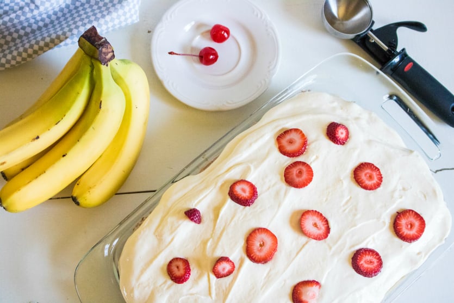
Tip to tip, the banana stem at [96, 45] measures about 0.039 m.
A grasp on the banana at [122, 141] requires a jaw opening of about 0.032 m.
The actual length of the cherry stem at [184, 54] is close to 0.042 m.
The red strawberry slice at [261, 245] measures 0.037 m across.
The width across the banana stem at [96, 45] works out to 0.024 m.
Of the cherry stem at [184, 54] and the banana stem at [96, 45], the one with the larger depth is the cherry stem.
